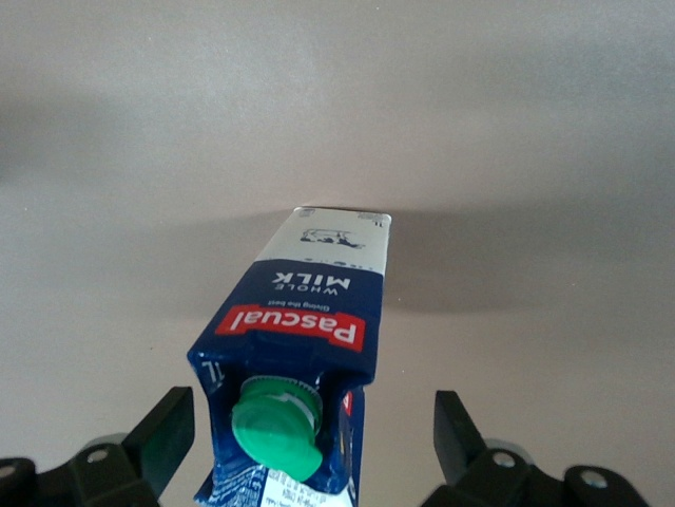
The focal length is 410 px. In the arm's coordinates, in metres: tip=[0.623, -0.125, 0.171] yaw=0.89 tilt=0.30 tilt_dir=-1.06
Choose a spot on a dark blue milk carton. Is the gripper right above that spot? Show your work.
Dark blue milk carton: pixel (285, 358)
Where the gripper would land: (315, 412)
Gap right in the image ≈ -0.007 m
Gap up in the image ≈ 0.034 m
Image right, in the arm's axes = (cos(yaw), sin(yaw)) = (cos(0.89), sin(0.89)) = (0.629, 0.777)
Image up, in the arm's axes = (-sin(yaw), cos(yaw)) = (-0.777, 0.629)
Move = gap right × image right + gap up × image up = -0.007 × (0.629, 0.777) + 0.034 × (-0.777, 0.629) = (-0.031, 0.016) m
Target = tip + move = (0.623, -0.125) + (-0.031, 0.016) = (0.592, -0.109) m
Length of the move = √((-0.031)² + 0.016²) = 0.035 m
Lined up (within 0.02 m)? 0.035 ≥ 0.02, so no
